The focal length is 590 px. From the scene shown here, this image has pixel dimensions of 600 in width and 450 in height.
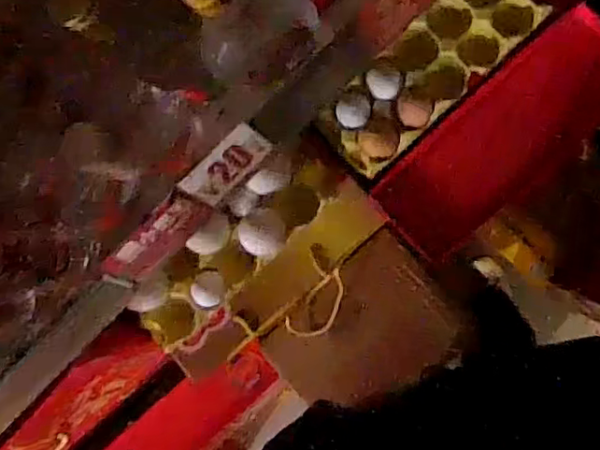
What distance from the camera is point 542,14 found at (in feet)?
2.00

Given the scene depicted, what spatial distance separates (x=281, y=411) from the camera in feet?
3.27

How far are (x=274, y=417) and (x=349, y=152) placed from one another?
527 mm

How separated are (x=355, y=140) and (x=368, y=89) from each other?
5.9cm

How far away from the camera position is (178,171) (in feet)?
1.54

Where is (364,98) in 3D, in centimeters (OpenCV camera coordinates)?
(7.3, -14.2, 65.1)

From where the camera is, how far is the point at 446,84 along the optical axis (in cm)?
63.7

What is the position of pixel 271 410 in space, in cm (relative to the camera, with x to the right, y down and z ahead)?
(-4.6, 30.6, 99.8)

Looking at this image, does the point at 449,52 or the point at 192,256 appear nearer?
the point at 449,52

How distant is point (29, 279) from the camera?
0.48 metres

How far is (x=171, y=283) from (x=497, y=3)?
0.49m

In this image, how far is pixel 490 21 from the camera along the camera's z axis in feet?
2.05

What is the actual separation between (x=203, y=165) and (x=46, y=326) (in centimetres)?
20.4

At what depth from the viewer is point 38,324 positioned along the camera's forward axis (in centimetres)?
52.3

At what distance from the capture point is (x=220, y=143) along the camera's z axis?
467mm

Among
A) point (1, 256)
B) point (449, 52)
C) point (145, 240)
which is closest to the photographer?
point (1, 256)

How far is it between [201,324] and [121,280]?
206 mm

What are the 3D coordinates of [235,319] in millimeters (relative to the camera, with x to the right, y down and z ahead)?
(-79, 114, 729)

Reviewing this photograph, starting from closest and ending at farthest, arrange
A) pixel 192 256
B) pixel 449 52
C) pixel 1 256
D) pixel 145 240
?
pixel 1 256, pixel 145 240, pixel 449 52, pixel 192 256

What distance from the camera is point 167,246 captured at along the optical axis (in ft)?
1.72

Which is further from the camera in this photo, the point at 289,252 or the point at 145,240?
the point at 289,252

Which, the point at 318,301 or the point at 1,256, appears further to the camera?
the point at 318,301

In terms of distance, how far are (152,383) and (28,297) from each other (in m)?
0.60
